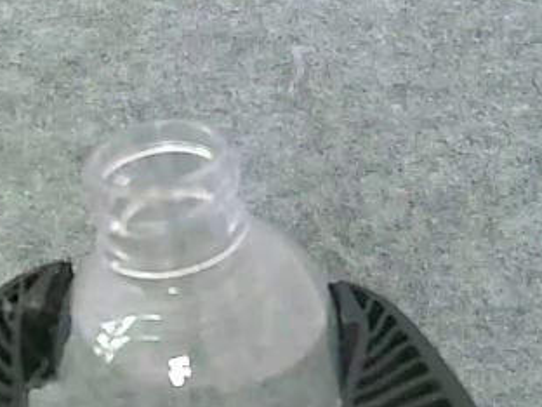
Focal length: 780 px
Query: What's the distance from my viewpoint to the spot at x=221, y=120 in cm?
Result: About 35 cm.
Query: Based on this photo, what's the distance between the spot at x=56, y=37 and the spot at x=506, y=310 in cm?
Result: ~23 cm
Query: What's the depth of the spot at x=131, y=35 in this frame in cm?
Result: About 37 cm.
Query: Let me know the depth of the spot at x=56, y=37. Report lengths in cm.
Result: Close to 36 cm.
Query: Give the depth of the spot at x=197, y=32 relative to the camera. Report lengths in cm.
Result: Close to 38 cm.
